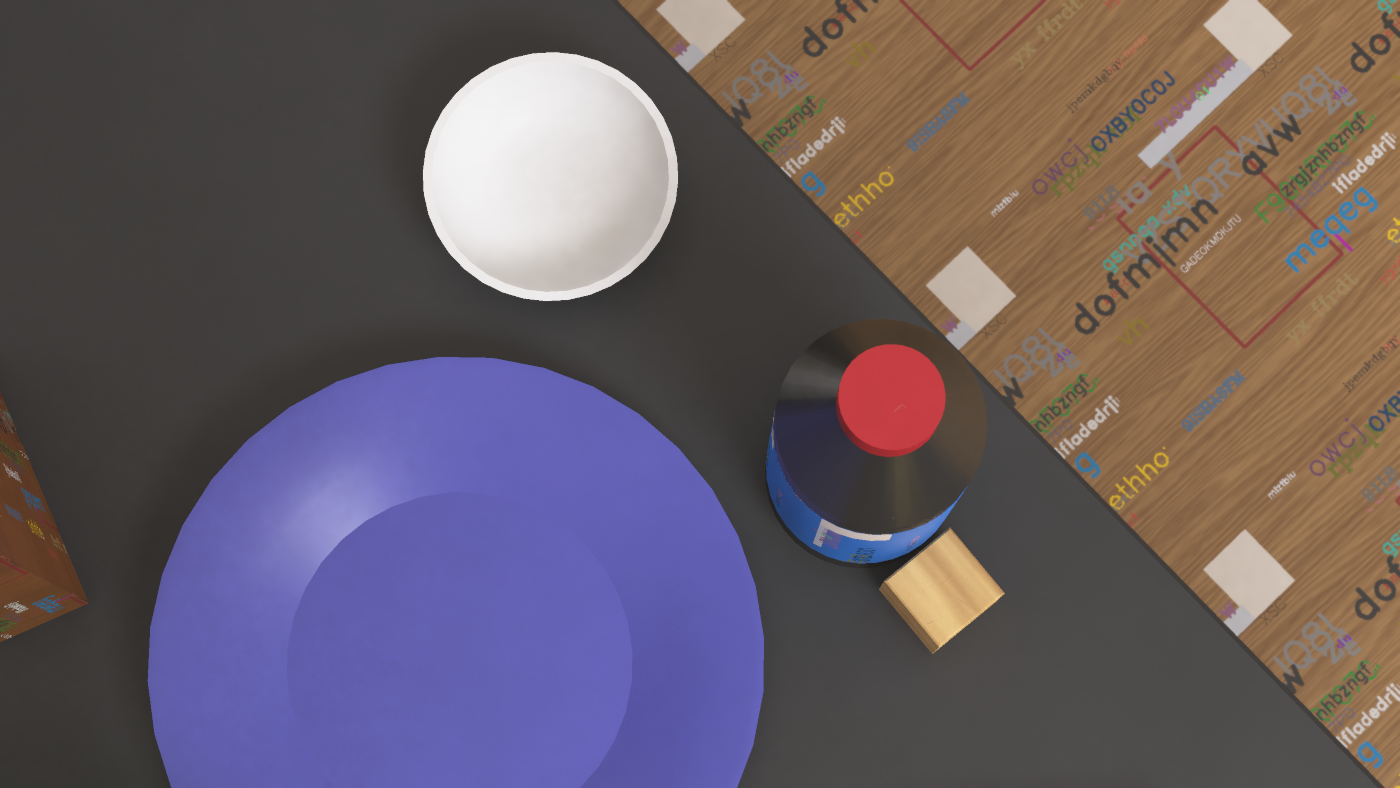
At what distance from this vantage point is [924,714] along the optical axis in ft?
3.281

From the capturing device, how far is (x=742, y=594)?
988 millimetres

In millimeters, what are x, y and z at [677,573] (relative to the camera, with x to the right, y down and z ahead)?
(-7, 58, 995)

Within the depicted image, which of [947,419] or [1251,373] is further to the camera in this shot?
[1251,373]

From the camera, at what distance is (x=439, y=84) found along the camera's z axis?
3.392 feet

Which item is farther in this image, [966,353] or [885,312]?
[966,353]

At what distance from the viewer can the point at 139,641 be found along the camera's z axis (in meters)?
1.002

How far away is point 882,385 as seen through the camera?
86.4 cm

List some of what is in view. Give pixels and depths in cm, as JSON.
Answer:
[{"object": "bowl", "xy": [550, 176], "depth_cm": 102.5}]

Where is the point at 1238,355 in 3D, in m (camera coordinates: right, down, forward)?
(0.332, -0.024, 1.905)

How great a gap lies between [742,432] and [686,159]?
94 millimetres

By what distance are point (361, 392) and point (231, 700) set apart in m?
0.107

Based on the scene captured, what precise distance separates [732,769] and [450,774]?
0.300 ft

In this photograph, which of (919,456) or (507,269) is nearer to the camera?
(919,456)

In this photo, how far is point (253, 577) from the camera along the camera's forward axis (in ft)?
3.266

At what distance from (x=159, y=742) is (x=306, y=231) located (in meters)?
0.176

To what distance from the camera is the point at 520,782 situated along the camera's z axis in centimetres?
99.2

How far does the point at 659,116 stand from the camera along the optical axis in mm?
1006
